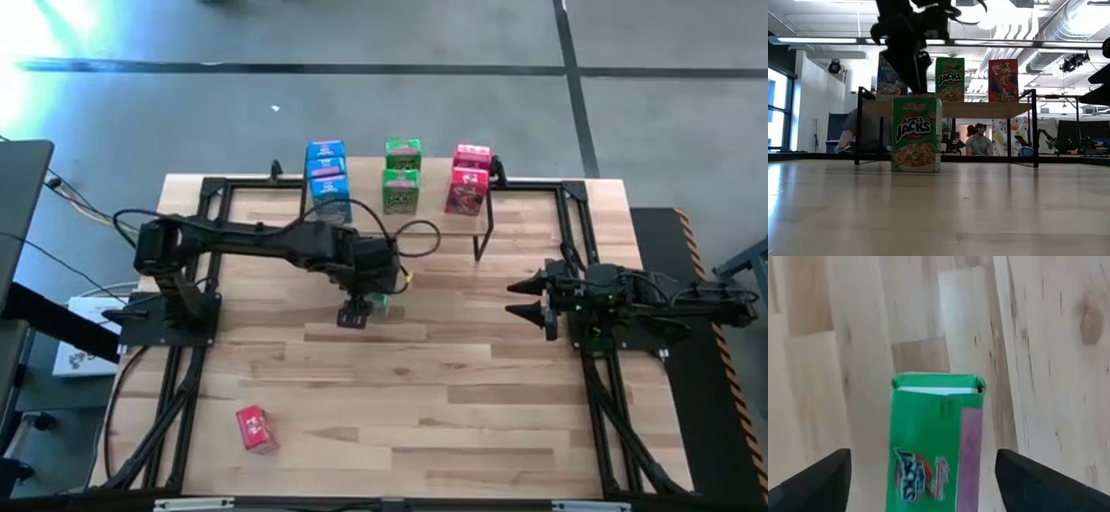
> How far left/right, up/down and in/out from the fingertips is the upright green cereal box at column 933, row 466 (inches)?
0.1 inches right / 0.0 inches down / 0.1 inches back
